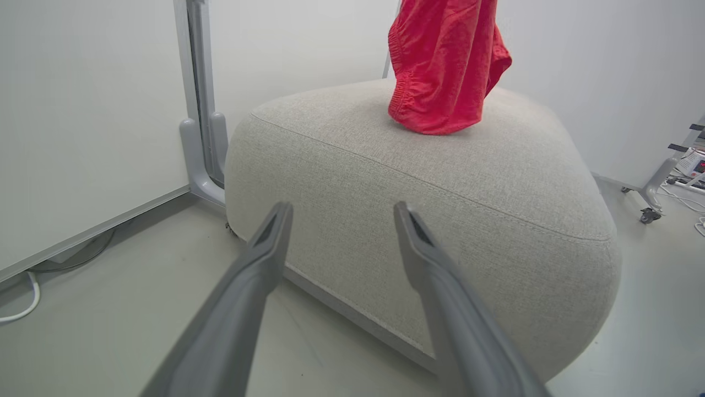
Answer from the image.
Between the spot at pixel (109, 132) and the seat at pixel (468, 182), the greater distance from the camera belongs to the spot at pixel (109, 132).
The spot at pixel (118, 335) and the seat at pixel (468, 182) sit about 58.3cm from each other.
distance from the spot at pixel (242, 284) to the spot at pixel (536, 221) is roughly 28.9cm
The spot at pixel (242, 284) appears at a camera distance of 7.0cm.
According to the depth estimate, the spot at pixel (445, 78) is 34.3cm from the camera.
